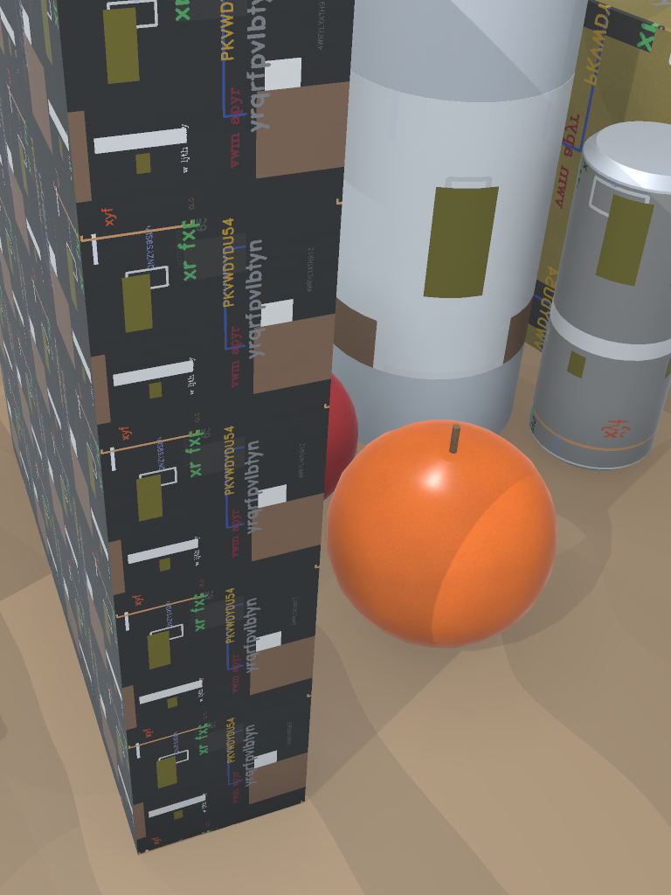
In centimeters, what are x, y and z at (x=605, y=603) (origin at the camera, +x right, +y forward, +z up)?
(9.9, 43.6, -5.7)

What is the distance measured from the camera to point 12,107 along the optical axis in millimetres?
268

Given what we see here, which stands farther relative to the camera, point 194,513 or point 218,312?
point 194,513

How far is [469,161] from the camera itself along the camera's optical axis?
412mm

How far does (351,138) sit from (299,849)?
0.796 ft

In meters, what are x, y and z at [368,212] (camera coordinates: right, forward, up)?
(0.012, 0.436, 0.086)

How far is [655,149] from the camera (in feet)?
1.400

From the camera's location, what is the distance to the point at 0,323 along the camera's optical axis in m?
0.420

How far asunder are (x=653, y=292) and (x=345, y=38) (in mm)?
251

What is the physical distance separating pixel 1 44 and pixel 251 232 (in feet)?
0.271

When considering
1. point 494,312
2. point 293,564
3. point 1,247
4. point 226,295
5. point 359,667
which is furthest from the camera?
point 494,312

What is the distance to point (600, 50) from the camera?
0.468m

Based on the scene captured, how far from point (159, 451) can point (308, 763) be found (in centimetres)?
15.8

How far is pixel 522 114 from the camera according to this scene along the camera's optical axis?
0.406 m

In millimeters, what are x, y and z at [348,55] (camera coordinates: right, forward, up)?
(2, 216, 71)

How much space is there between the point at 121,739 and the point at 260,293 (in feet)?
0.482

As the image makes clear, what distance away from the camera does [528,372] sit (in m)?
0.547

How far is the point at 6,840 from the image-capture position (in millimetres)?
349

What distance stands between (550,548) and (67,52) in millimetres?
246

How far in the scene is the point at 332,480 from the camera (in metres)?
0.441

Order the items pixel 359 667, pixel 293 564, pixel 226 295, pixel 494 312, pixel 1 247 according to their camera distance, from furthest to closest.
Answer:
1. pixel 494 312
2. pixel 359 667
3. pixel 1 247
4. pixel 293 564
5. pixel 226 295

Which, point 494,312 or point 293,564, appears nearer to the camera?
point 293,564

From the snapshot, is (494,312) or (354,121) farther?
(494,312)
